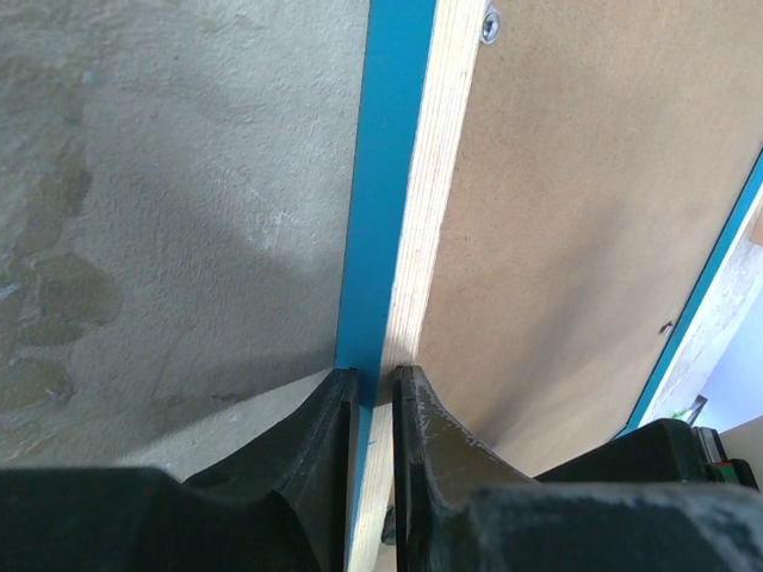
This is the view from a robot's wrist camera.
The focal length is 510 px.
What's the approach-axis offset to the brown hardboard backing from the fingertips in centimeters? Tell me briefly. About 10.1 cm, forward only.
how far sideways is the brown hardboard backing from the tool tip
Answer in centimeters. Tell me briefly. Close to 9.2 cm right.
